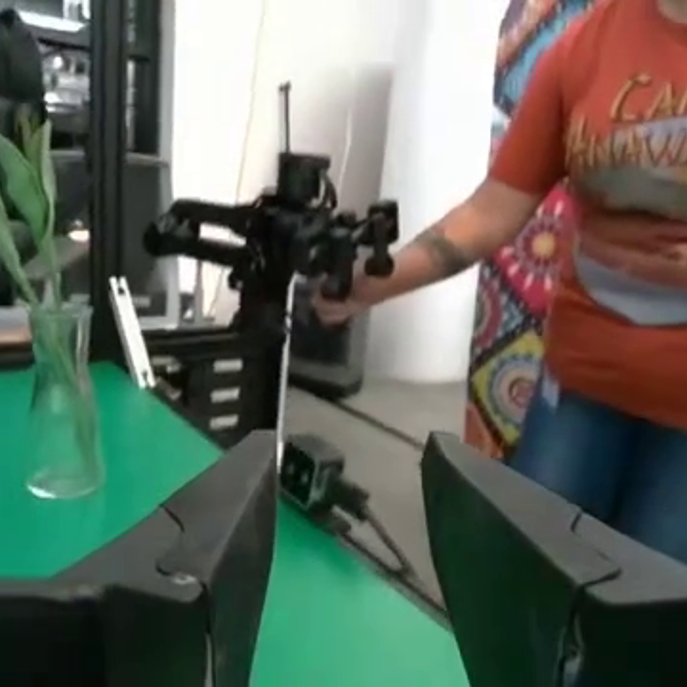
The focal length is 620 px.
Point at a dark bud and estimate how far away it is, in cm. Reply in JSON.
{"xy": [14, 79], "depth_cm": 36.2}
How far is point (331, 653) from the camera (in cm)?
35.2
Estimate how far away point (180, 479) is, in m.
0.541
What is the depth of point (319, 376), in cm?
363.1
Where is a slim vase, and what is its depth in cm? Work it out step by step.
Position in the image: (65, 422)
Edges: (31, 401), (94, 401)
Size in the image = 94 - 31 = 63 px
True size: about 4.7 cm
Distance from the camera = focal length * true size / size in the image = 620 * 4.7 / 63 = 46.3 cm
